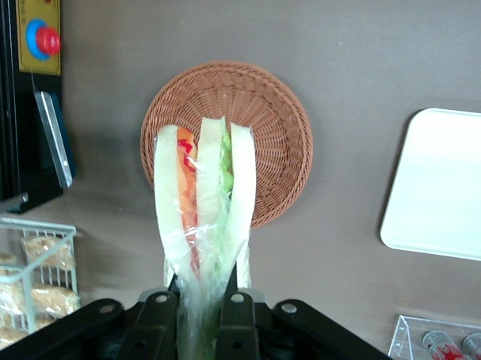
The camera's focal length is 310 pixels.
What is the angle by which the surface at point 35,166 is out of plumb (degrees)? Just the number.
3
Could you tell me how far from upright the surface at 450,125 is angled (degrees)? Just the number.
89
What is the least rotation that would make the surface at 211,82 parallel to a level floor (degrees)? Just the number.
56
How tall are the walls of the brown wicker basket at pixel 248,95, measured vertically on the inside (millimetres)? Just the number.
43
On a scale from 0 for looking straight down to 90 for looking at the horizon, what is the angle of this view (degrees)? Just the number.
18
